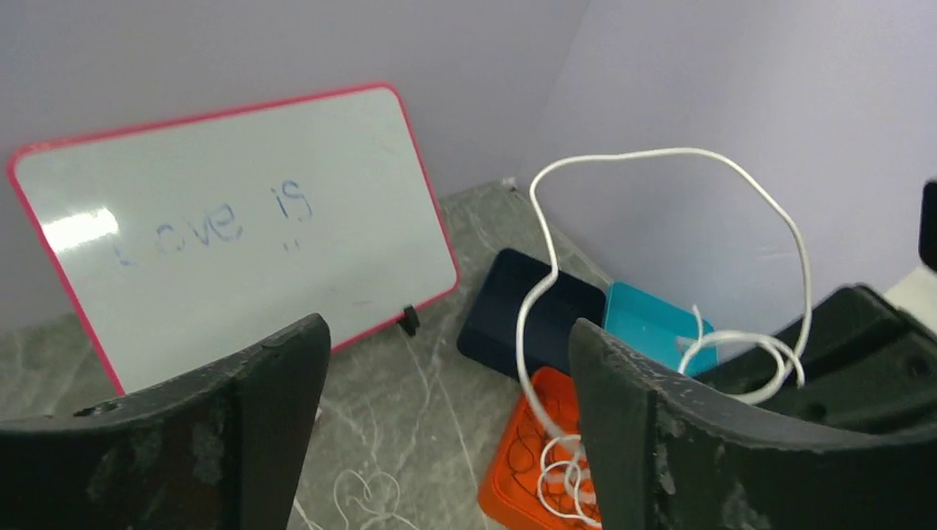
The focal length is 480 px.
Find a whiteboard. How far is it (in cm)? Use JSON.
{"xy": [239, 220], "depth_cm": 52.4}
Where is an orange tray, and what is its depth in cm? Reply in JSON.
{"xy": [508, 501], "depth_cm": 49.1}
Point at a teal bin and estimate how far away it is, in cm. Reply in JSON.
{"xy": [645, 320], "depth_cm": 80.0}
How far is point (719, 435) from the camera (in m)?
0.06
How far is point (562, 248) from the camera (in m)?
0.88
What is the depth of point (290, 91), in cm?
55.1
